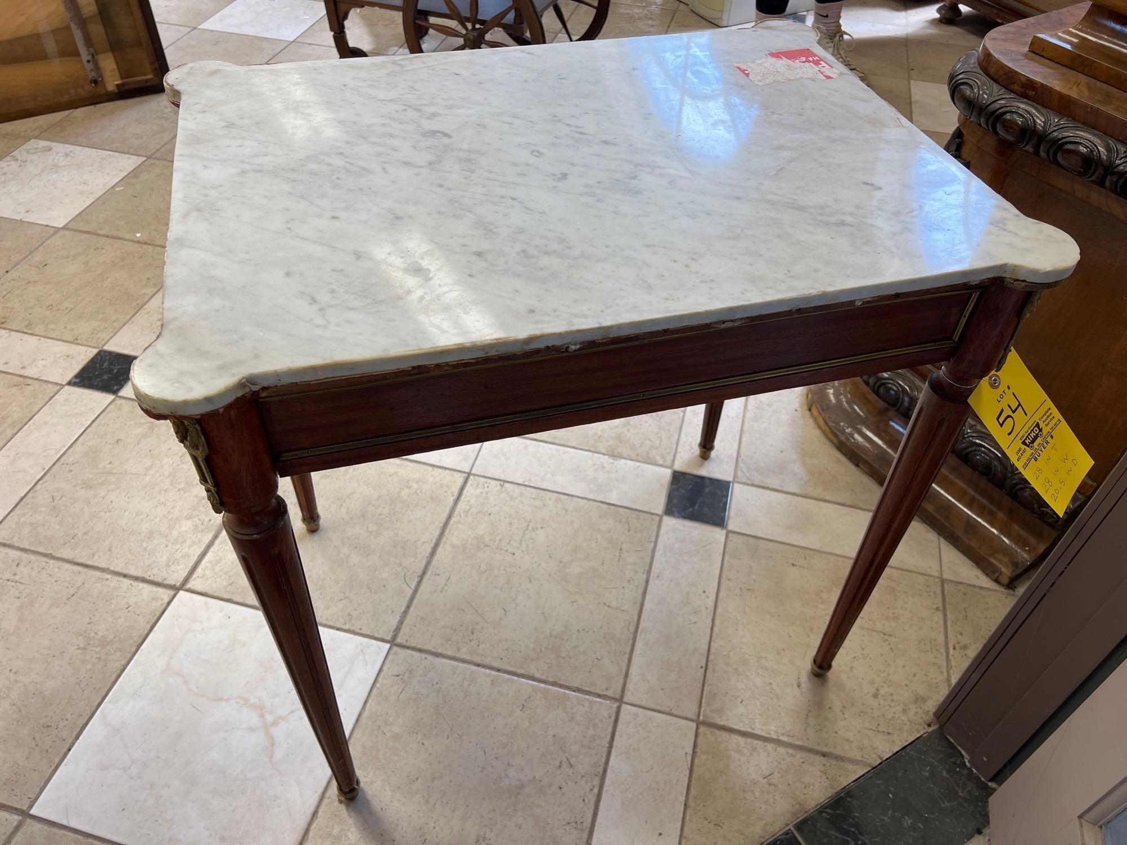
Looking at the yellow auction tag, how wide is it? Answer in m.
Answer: 0.061m
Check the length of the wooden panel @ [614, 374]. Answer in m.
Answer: 0.564m
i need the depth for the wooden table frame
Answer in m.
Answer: 0.934m
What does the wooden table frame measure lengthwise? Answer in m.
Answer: 0.654m
